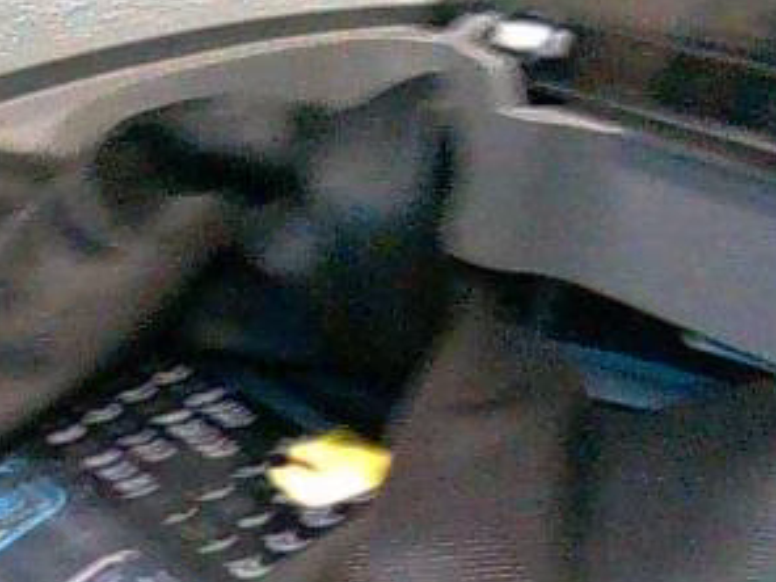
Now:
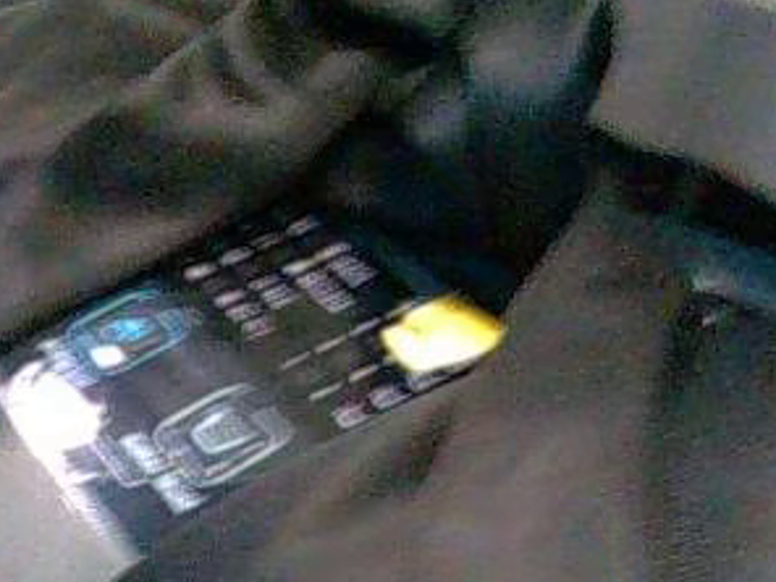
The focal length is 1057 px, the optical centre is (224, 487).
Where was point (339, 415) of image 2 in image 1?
[236, 568]
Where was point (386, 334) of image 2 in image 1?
[275, 474]
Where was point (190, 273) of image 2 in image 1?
[54, 439]
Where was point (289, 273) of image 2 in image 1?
[164, 425]
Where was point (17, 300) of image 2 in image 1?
out of view
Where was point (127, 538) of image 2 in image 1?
out of view
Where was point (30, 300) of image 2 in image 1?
out of view
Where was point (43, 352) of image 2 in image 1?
out of view
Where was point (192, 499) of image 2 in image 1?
out of view
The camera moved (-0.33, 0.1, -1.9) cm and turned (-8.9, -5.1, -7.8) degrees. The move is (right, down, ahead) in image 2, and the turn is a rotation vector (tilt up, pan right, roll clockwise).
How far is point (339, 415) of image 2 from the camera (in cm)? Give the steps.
In image 1: (236, 568)
Lens distortion: small
With the camera's turn undone = (236, 568) rotated by (8.9, 5.1, 7.8) degrees = (330, 411)
Shift in x = 330 - 339 = -9 px, too small to triangulate
Depth by eye ~ 17.7 cm
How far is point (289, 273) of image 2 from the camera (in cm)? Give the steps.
In image 1: (164, 425)
Lens distortion: small
With the camera's turn undone = (164, 425) rotated by (8.9, 5.1, 7.8) degrees = (278, 257)
Shift in y = 257 - 273 = -16 px
Pixels from centre = 257 - 487 = -230 px
Depth = (focal length * move down - pixels from centre * move ahead) / shift = (1057 * 0.1 - (-230) * (-1.9)) / (-16) = (105.7 - 437) / (-16) = -331.3 / (-16) = 20.7 cm
